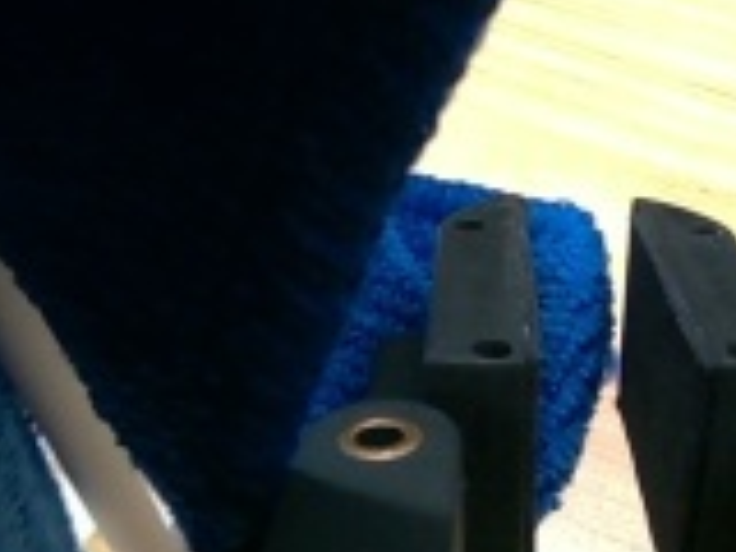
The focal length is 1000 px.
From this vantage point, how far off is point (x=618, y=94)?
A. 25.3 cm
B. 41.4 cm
A.
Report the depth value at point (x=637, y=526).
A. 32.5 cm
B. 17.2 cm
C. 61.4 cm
B.
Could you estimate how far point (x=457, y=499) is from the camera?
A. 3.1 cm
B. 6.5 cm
B.
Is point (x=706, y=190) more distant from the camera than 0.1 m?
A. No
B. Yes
B.
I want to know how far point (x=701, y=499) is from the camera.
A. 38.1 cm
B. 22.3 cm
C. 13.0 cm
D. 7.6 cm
D.
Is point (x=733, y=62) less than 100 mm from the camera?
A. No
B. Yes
A.
